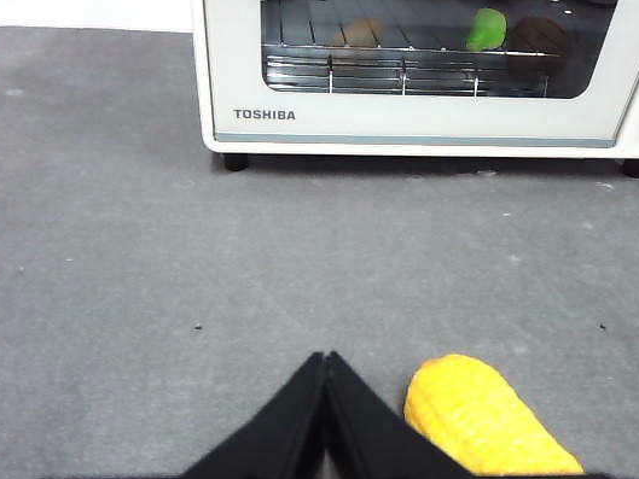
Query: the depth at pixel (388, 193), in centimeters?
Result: 40.9 centimeters
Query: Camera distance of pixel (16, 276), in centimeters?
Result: 31.3 centimeters
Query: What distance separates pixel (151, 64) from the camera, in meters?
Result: 0.606 meters
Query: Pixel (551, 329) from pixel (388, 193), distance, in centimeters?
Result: 15.8 centimeters
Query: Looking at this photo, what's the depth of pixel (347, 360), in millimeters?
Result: 274 millimeters
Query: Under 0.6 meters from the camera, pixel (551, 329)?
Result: Yes
